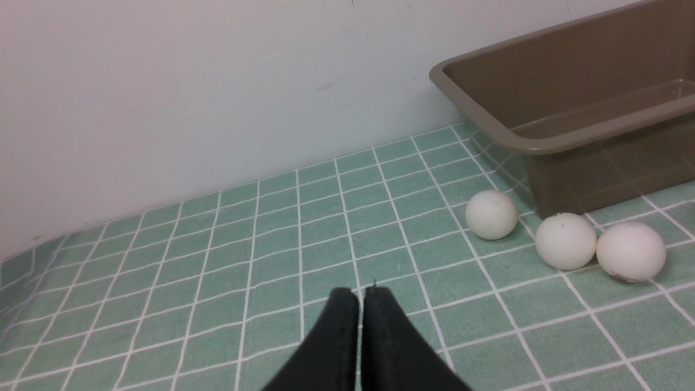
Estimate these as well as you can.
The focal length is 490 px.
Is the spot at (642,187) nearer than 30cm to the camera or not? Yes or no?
No.

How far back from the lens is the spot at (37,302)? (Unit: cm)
49.1cm.

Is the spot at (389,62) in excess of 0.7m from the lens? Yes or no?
No.

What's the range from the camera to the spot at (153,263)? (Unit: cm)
49.8cm.

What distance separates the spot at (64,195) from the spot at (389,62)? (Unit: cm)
41.3cm.

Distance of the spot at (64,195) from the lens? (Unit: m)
0.586m.

